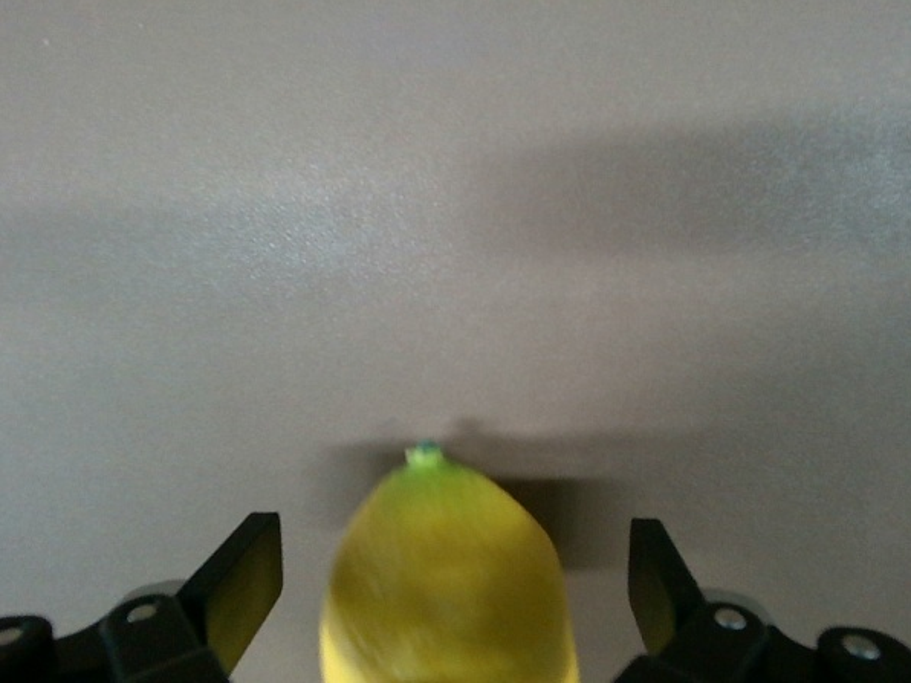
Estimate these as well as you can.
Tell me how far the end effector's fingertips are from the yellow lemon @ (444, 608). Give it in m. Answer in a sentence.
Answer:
Distance from the claw tips to the yellow lemon @ (444, 608) is estimated at 0.037 metres.
